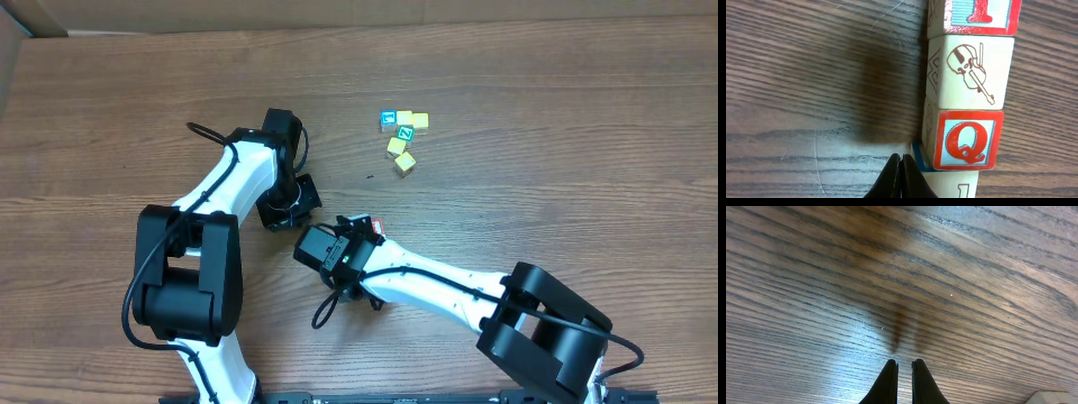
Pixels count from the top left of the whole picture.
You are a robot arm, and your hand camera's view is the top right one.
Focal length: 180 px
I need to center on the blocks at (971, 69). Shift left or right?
right
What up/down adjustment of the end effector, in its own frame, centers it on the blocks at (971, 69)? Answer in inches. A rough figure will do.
up 2 in
